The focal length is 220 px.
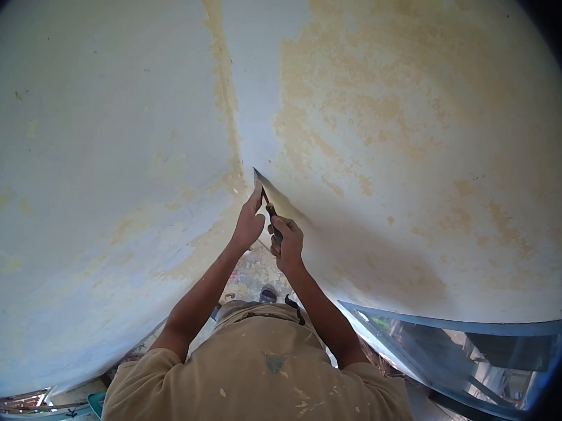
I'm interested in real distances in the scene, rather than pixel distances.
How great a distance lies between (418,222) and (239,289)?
131.1cm

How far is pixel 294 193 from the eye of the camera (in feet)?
1.400

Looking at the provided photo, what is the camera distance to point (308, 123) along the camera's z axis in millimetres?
240

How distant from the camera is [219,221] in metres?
0.688

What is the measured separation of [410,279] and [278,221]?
28.2cm

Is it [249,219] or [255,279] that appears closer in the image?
[249,219]

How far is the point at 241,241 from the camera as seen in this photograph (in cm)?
40.2

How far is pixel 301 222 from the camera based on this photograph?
53.1 cm

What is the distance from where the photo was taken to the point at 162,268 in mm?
590

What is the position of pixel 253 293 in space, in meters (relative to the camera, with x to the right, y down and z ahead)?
(-0.177, 0.548, 1.349)

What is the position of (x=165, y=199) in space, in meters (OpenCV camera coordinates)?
(-0.225, -0.021, 0.381)

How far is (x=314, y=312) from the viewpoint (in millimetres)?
413

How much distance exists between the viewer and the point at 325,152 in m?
0.258

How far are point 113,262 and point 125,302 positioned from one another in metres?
0.286

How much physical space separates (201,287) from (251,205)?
18.9cm

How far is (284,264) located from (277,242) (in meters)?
0.050

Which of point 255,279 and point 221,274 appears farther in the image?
point 255,279

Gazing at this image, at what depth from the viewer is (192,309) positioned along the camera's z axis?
34.8cm

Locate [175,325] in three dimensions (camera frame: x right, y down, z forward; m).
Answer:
(-0.195, 0.218, 0.328)

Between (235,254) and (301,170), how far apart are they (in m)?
0.198
